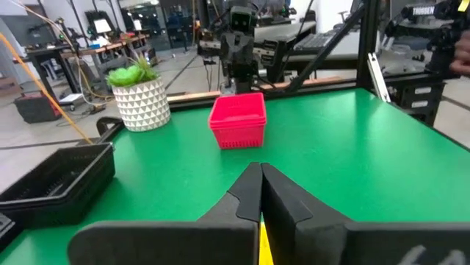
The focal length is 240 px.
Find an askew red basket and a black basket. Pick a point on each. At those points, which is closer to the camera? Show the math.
Askew red basket: pixel (229, 122), depth ~ 46.1 cm
Black basket: pixel (48, 199), depth ~ 31.9 cm
Depths: 31.9 < 46.1
Answer: black basket
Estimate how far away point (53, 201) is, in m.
0.321
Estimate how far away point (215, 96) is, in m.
0.792
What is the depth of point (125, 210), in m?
0.373
